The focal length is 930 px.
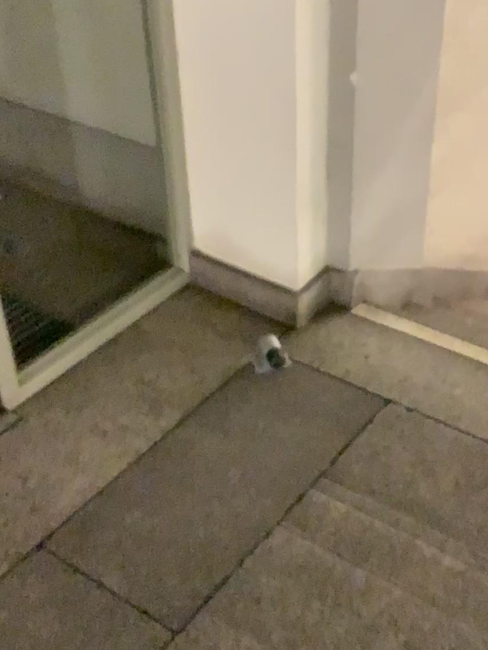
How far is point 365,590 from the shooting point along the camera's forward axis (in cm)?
174

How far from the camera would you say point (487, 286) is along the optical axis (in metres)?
3.44

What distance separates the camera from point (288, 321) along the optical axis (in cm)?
243

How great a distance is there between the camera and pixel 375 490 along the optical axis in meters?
1.94

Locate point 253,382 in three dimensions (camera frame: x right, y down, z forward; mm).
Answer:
(23, 138, 2250)

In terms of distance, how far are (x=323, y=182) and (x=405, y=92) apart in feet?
1.21

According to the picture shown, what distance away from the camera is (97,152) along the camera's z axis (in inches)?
110

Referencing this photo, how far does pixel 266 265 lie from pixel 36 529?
0.89 metres

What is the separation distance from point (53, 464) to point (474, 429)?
0.93 meters

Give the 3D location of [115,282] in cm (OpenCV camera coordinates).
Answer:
(-36, -12, 261)

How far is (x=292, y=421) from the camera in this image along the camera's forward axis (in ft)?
6.99

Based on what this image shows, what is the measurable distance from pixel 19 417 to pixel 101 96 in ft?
3.28

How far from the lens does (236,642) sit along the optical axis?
166cm

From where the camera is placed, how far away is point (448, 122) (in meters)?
2.84

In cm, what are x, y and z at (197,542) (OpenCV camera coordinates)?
(-9, 43, 185)

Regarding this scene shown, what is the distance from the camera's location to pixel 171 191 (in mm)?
2428
